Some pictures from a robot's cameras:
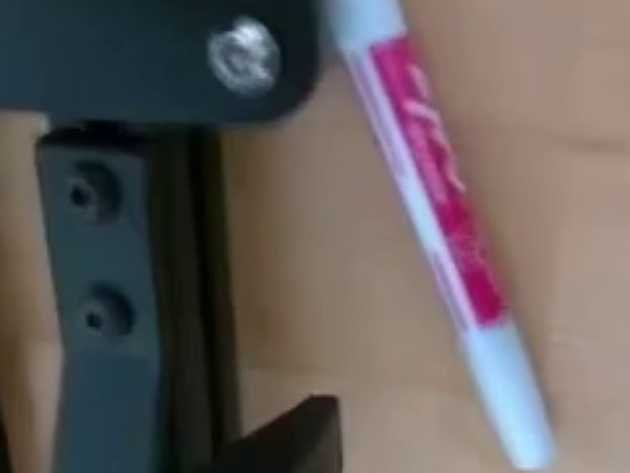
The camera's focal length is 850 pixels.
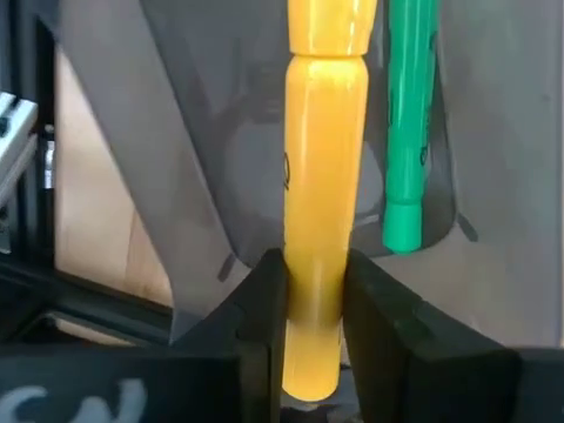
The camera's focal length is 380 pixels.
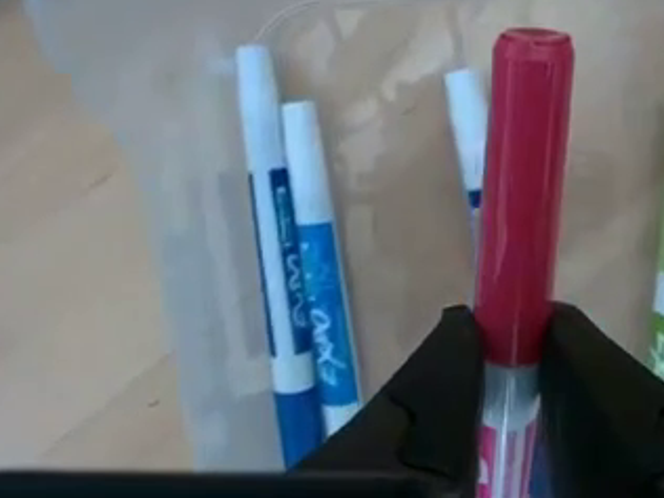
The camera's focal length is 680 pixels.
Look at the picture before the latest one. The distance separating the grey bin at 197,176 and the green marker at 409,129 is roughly 0.107 m.
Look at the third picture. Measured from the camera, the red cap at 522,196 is 0.087 m away.
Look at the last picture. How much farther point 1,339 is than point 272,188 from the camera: 0.028 m.
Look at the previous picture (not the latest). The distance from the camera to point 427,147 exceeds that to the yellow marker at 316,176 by 0.080 m.
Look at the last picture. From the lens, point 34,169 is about 0.194 m away.
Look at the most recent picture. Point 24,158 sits 0.194 m from the camera.
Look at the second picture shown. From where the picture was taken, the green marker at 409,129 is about 0.155 m away.
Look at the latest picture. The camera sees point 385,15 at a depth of 0.172 m.
